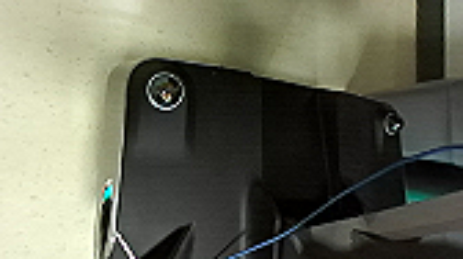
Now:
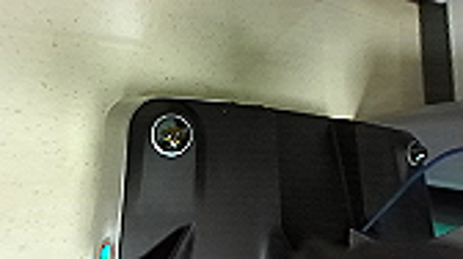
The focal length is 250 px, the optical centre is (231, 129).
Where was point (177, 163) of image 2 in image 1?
[169, 117]
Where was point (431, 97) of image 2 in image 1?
[422, 76]
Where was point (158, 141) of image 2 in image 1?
[153, 95]
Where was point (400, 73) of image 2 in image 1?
[394, 53]
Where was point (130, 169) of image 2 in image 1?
[130, 119]
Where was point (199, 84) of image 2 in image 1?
[196, 56]
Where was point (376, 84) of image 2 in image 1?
[368, 62]
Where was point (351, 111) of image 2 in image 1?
[342, 88]
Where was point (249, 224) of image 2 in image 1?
[233, 173]
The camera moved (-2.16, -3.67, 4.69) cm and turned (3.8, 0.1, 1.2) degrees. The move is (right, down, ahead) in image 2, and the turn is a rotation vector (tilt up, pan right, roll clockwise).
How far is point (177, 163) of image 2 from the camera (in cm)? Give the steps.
Match in image 1: (169, 117)
Lens distortion: small
Corrected for the turn = (169, 117) rotated by (-3.8, -0.1, -1.2) degrees = (169, 135)
Disparity in y = 135 − 163 = -28 px
Pixels from centre = 135 − 129 = 6 px
Depth = (focal length × move down − pixels from centre × move ahead) / disparity = (250 × (-3.67) − 6 × 4.69) / (-28) = (-917.5 − 28.14) / (-28) = -945.64 / (-28) = 33.8 cm
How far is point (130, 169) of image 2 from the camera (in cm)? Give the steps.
Match in image 1: (130, 119)
Lens distortion: small
Corrected for the turn = (130, 119) rotated by (-3.8, -0.1, -1.2) degrees = (129, 138)
Disparity in y = 138 − 169 = -31 px
Pixels from centre = 138 − 129 = 9 px
Depth = (focal length × move down − pixels from centre × move ahead) / disparity = (250 × (-3.67) − 9 × 4.69) / (-31) = (-917.5 − 42.21) / (-31) = -959.71 / (-31) = 31.0 cm
